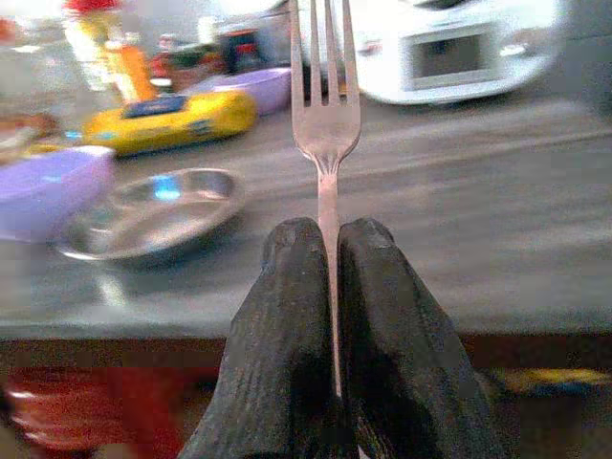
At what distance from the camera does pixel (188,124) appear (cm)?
~54.7 cm
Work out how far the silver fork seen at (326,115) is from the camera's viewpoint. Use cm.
~12.9 cm
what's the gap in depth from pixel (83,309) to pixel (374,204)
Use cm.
~5.1 cm
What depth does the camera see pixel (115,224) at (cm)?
~35.8 cm
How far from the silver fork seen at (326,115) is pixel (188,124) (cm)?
~46.4 cm
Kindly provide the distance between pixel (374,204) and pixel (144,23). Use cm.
~75.8 cm
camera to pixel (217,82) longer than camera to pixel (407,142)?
yes
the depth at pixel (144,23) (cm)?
~82.6 cm
